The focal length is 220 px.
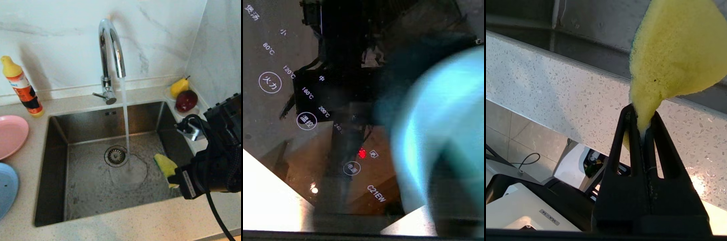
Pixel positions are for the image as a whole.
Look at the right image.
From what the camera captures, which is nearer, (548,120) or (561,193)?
(548,120)

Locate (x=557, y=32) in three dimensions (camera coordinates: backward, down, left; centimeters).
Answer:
(-50.9, -20.8, 11.5)

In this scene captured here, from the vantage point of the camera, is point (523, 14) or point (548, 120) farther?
point (523, 14)

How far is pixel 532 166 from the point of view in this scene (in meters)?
1.662

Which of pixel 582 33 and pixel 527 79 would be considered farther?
pixel 582 33

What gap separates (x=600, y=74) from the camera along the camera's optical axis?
0.855 feet

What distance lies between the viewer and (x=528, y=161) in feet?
5.441

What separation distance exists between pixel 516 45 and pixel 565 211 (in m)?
0.302

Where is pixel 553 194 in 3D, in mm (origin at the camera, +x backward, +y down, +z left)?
(-454, 155, 111)

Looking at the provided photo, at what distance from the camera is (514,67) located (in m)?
0.309

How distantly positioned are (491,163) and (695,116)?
0.390 meters

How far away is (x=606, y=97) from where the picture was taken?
0.264 meters

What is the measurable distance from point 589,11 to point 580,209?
0.429 m

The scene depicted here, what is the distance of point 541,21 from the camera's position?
48.1cm

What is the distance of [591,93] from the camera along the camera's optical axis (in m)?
0.271

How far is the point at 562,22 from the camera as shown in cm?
50.6

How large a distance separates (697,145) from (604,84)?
0.131m

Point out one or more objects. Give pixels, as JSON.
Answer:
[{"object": "soft yellow sponge", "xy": [681, 53]}]
